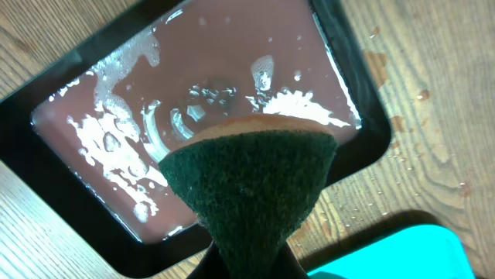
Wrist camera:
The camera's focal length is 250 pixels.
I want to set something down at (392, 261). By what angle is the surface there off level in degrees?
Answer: 1°
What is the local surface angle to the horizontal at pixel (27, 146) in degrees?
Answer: 79°
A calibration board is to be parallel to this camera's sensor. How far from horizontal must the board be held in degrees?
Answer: 21°
